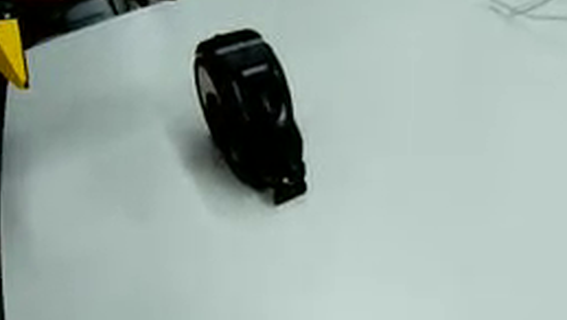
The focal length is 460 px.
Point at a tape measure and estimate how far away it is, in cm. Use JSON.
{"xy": [244, 93], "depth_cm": 27.3}
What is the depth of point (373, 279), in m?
0.228
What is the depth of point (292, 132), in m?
0.291
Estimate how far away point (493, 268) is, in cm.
22.7
